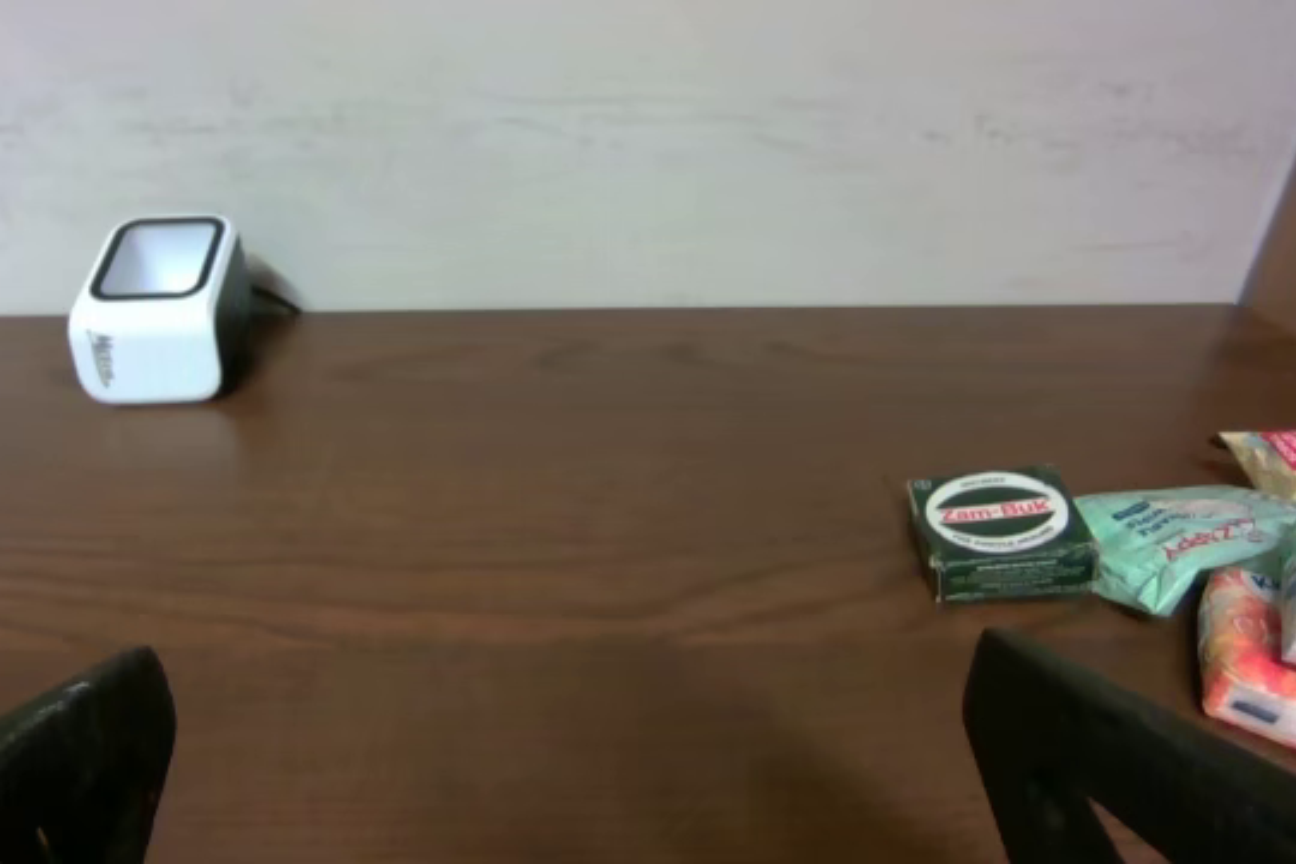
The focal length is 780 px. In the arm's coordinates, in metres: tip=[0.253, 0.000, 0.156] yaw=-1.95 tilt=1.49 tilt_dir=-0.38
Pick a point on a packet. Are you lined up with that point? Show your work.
Packet: pixel (1172, 531)
Spot straight below the gripper: below the image
Error right in the image: about 0.268 m
Error up in the image: about 0.209 m
Image right, in the arm's axes = (cos(yaw), sin(yaw)) = (cos(-1.95), sin(-1.95)) = (-0.370, -0.929)
Image up, in the arm's axes = (-sin(yaw), cos(yaw)) = (0.929, -0.370)
Move = error right * image right + error up * image up = 0.268 * (-0.370, -0.929) + 0.209 * (0.929, -0.370) = (0.095, -0.326) m
Target = tip + move = (0.253, 0.000) + (0.095, -0.326) = (0.348, -0.326) m
Length of the move = sqrt(0.095^2 + (-0.326)^2) = 0.340 m
Lined up (within 0.02 m)? 0.340 >= 0.02, so no
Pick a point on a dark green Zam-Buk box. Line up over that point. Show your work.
Dark green Zam-Buk box: pixel (1006, 541)
Spot straight below the gripper: below the image
Error right in the image: about 0.191 m
Error up in the image: about 0.203 m
Image right, in the arm's axes = (cos(yaw), sin(yaw)) = (cos(-1.95), sin(-1.95)) = (-0.370, -0.929)
Image up, in the arm's axes = (-sin(yaw), cos(yaw)) = (0.929, -0.370)
Move = error right * image right + error up * image up = 0.191 * (-0.370, -0.929) + 0.203 * (0.929, -0.370) = (0.118, -0.253) m
Target = tip + move = (0.253, 0.000) + (0.118, -0.253) = (0.371, -0.253) m
Length of the move = sqrt(0.118^2 + (-0.253)^2) = 0.279 m
Lined up before the move (within 0.02 m)? 0.279 >= 0.02, so no
